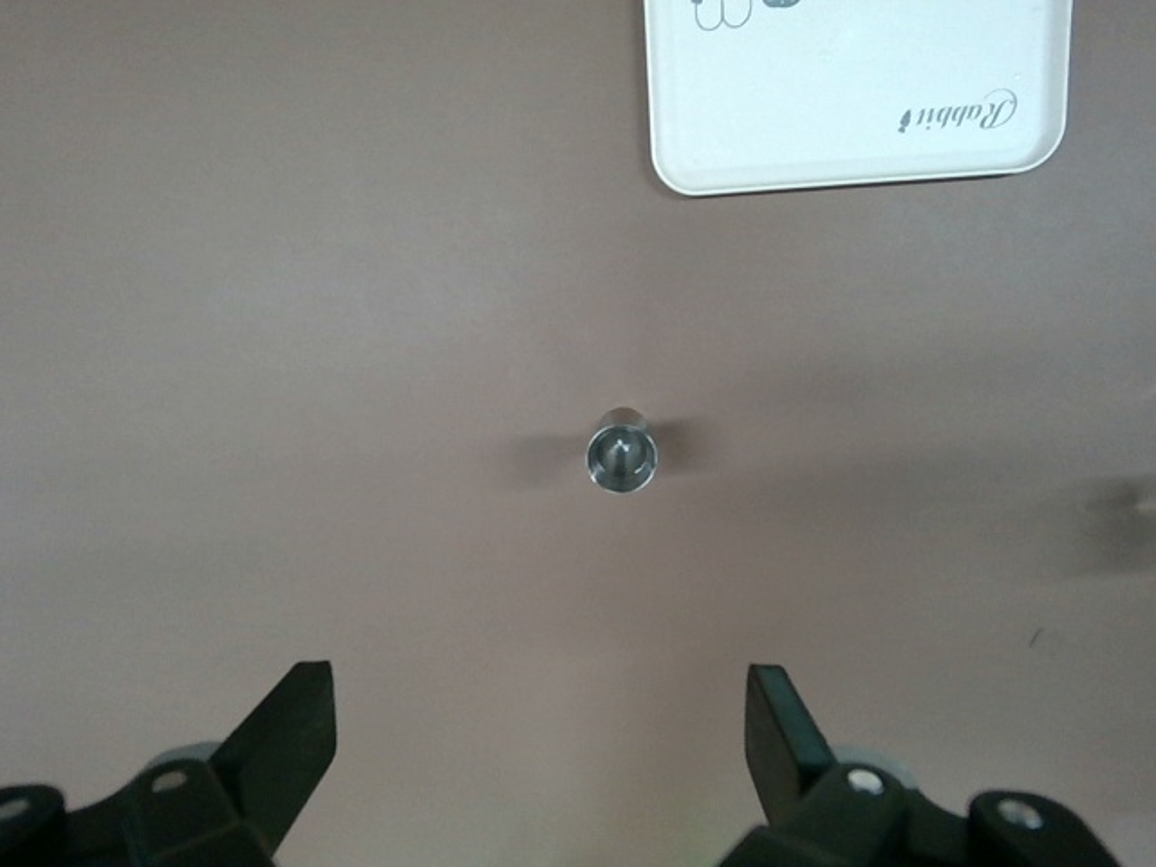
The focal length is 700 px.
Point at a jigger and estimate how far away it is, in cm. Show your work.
Position in the image: (620, 452)
Endpoints: (593, 436), (656, 467)
Size in pixels = sqrt((656 - 593)^2 + (467 - 436)^2) = 70 px
True size ≈ 4.8 cm
Distance = focal length * true size / size in pixels = 700 * 4.8 / 70 = 48.0 cm
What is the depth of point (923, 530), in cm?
58.6
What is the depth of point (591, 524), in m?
0.60
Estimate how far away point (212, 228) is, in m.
0.57
